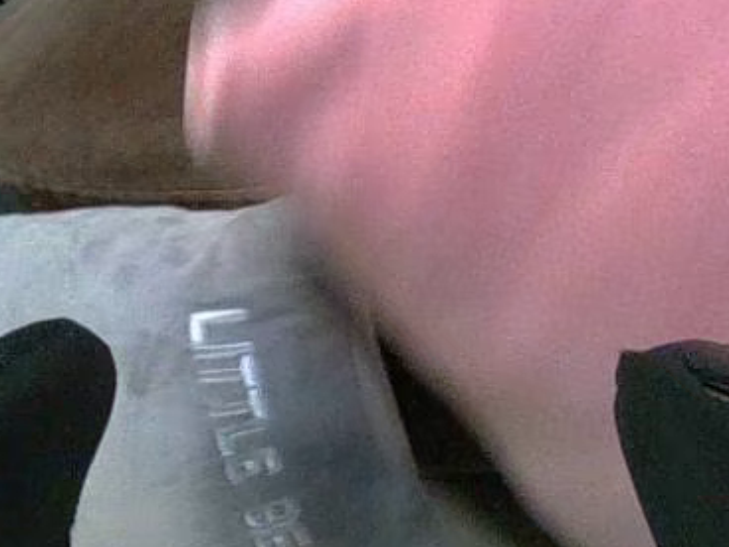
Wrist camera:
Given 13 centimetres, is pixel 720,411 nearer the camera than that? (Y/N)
Y
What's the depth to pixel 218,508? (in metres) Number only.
0.335
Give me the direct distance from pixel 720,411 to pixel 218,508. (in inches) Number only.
11.2
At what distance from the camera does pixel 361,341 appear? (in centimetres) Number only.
33.1
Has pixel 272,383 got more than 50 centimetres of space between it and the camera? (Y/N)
N
